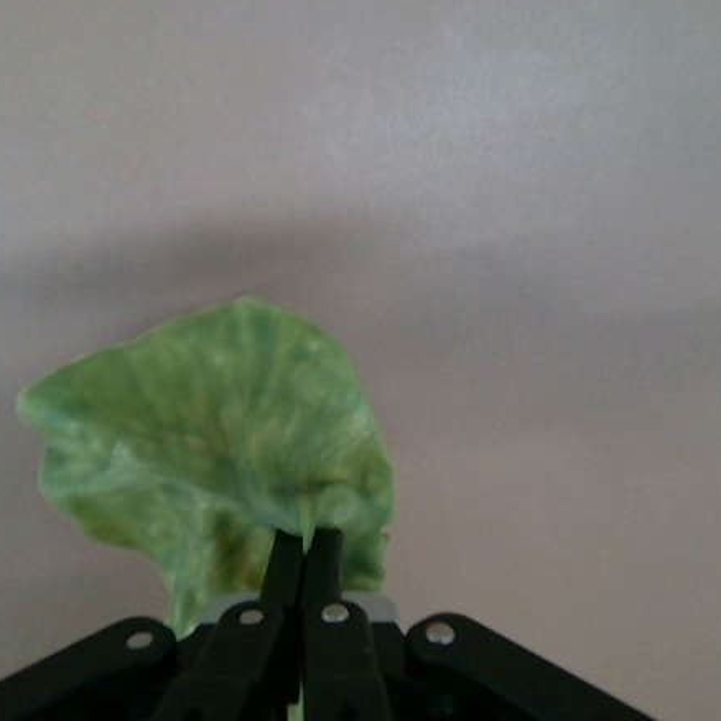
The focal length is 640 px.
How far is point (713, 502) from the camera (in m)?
0.32
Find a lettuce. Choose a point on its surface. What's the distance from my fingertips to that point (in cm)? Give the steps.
Where the fingertips would meet: at (309, 560), depth: about 16.4 cm
Lettuce: at (218, 432), depth: about 16.2 cm
Forward = object depth - fingertip depth = 16.2 - 16.4 = -0.2 cm
Right of the fingertips: about -2.3 cm
Down from the fingertips: about -3.3 cm
Total distance = sqrt(forward^2 + right^2 + down^2) = sqrt((-0.2)^2 + (-2.3)^2 + (-3.3)^2) = 4.0 cm
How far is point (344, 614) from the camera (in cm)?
11.6
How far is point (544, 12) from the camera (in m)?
0.27
